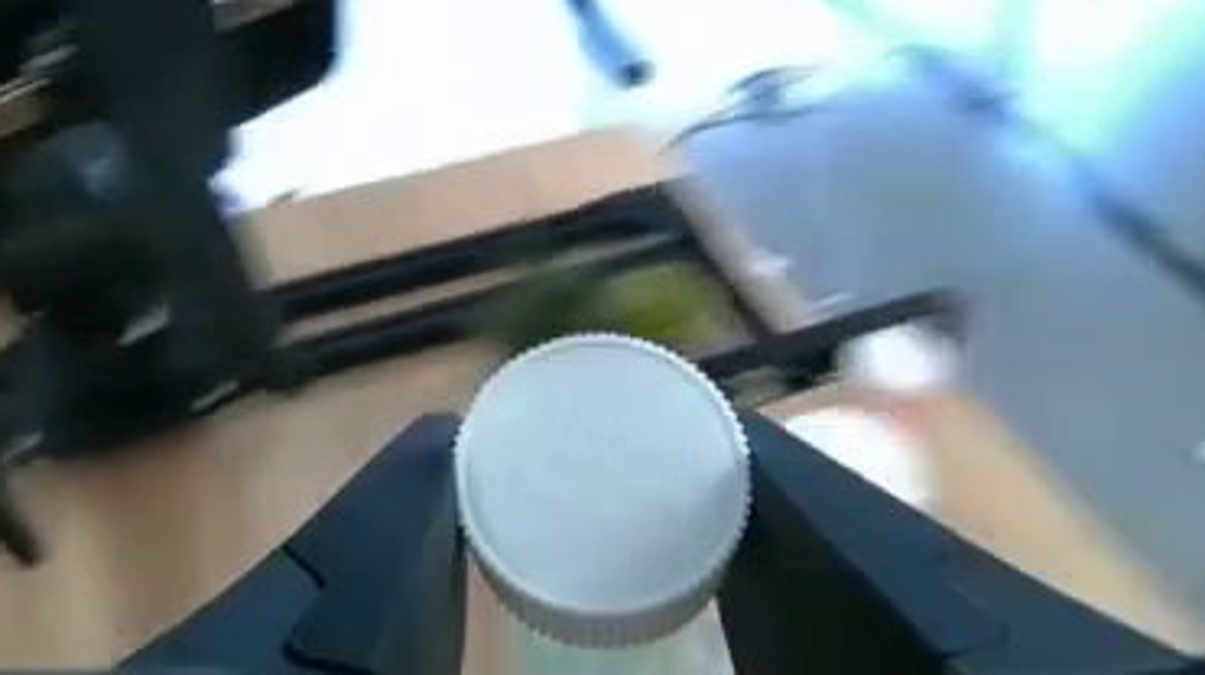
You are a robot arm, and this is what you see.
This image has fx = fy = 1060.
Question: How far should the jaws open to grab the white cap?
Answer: 2.4cm.

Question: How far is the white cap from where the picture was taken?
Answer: 8.9cm.

